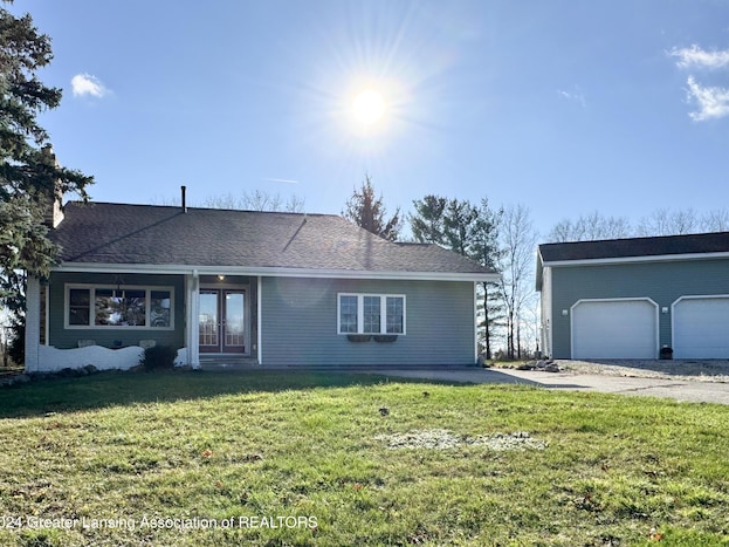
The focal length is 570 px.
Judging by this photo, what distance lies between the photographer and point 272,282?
1409 centimetres

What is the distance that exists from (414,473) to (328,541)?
4.33 ft

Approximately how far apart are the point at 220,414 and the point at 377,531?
3.82m

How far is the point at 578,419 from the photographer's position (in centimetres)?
636

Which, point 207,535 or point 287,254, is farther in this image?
point 287,254

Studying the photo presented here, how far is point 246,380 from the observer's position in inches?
411

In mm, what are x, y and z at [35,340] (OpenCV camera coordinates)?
(-7186, 1457, 12400)

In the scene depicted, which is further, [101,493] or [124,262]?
[124,262]

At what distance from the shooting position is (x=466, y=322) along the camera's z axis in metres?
15.2

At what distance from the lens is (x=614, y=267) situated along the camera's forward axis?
19294mm

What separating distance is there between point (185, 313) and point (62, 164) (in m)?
4.78

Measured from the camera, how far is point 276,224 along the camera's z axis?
1753 centimetres

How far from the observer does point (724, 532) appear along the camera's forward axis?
359cm

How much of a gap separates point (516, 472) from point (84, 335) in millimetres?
12172

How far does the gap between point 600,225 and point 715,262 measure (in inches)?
672

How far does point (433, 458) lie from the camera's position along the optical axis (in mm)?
5074

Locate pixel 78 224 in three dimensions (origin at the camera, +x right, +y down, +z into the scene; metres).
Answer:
(-7.61, -1.31, 15.13)

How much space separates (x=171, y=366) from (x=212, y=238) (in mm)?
3907

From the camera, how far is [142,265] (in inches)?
506

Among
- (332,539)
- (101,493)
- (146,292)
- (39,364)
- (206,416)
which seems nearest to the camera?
(332,539)

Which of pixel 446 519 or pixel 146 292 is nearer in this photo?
pixel 446 519

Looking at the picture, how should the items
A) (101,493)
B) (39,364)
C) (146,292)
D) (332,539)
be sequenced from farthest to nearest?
(146,292) → (39,364) → (101,493) → (332,539)

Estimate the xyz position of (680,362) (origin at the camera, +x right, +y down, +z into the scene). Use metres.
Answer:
(9.37, 2.64, 16.94)
